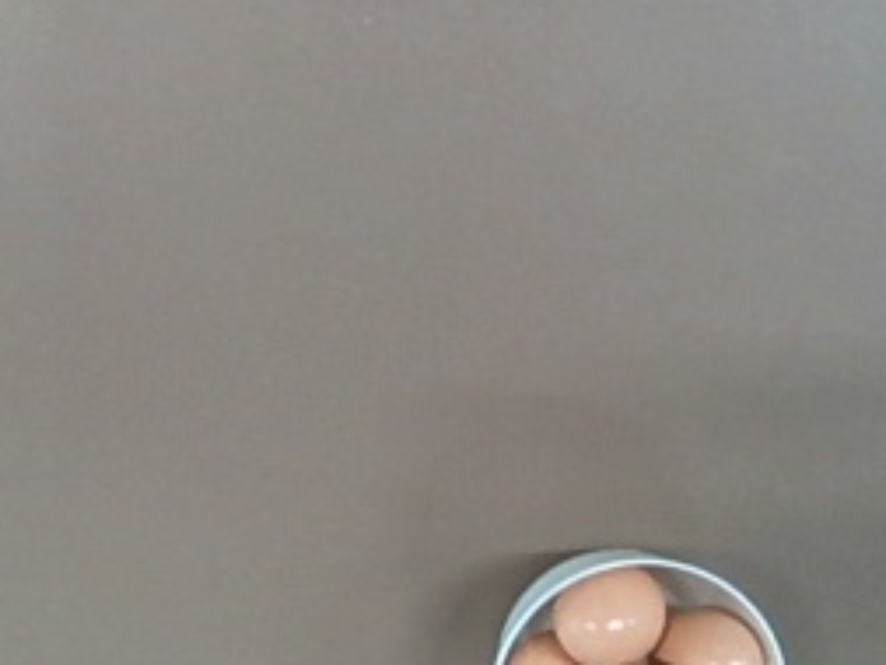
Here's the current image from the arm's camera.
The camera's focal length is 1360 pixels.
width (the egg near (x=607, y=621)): 4.3cm.
